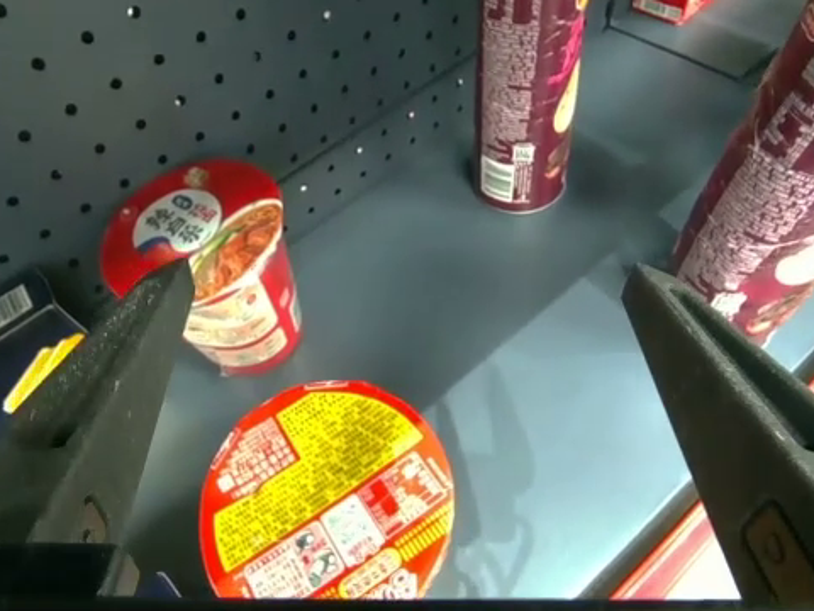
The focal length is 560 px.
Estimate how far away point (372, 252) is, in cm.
40.3
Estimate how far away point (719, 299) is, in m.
0.275
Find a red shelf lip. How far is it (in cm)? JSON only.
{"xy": [660, 571], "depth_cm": 27.2}
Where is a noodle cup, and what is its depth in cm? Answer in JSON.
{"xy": [204, 218], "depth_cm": 30.0}
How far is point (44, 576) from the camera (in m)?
0.060
